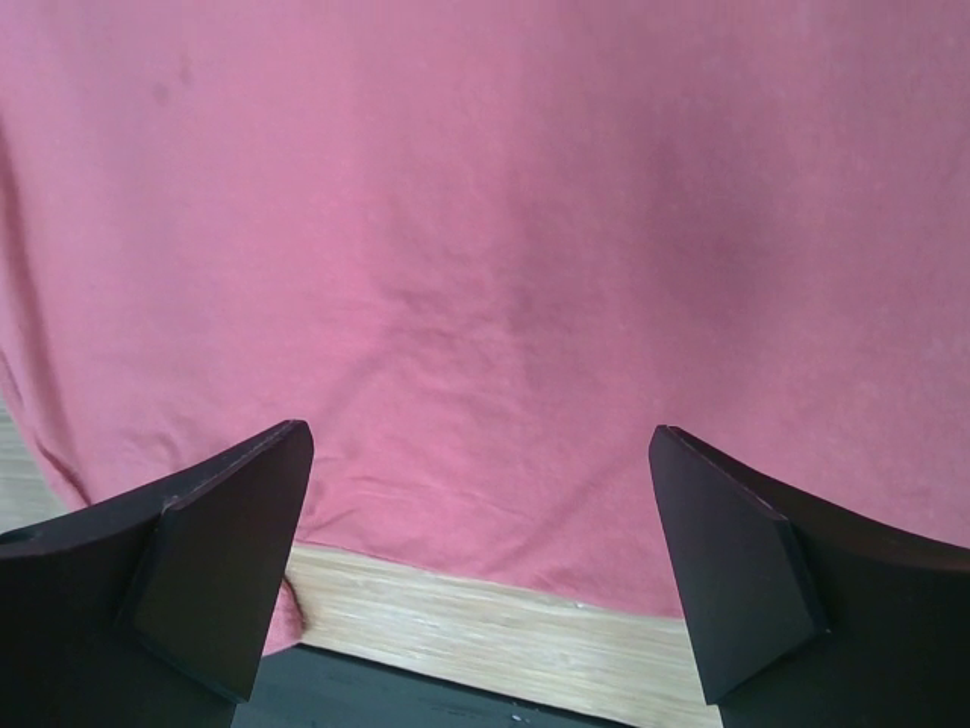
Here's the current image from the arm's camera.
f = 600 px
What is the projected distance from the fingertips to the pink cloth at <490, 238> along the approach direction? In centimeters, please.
about 11.1 centimeters
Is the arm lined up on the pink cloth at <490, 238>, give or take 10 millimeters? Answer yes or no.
no
